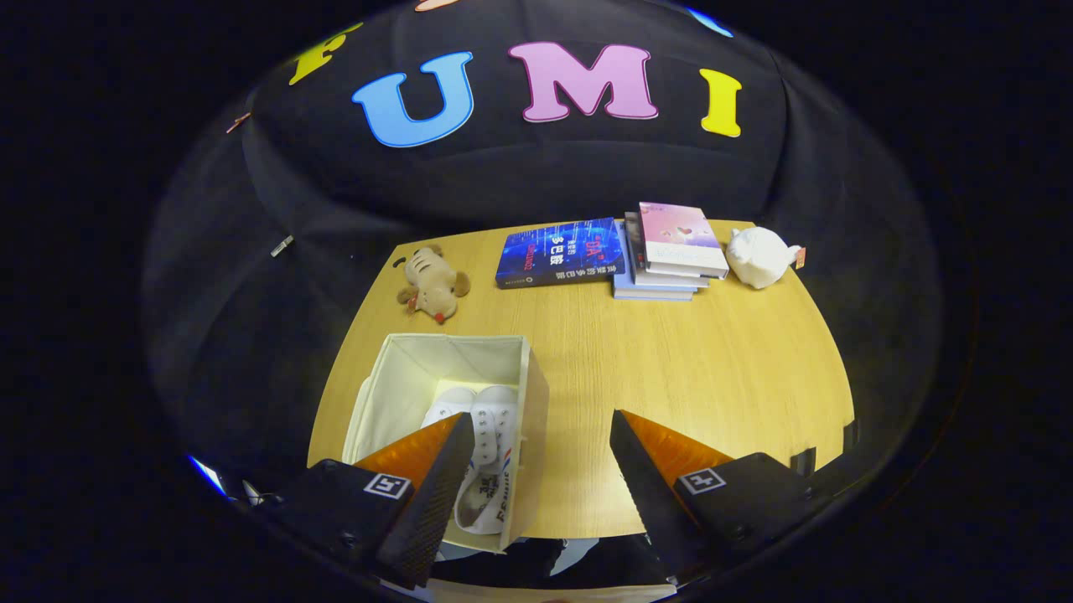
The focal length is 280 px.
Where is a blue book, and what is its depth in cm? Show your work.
Pixel: (559, 252)
Edges: (499, 258), (625, 248)
Apparent size = √((625 - 499)² + (258 - 248)²) = 126 px
Real size ≈ 27.2 cm
Depth = focal length · real size / apparent size = 280 · 27.2 / 126 = 60.4 cm
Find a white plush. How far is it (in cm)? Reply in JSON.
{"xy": [759, 255], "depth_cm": 42.3}
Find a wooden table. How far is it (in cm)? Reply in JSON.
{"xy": [712, 359], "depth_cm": 40.3}
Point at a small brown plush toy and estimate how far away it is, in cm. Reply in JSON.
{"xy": [433, 284], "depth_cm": 55.4}
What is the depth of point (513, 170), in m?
0.67
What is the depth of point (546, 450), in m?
0.36
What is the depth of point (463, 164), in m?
0.64
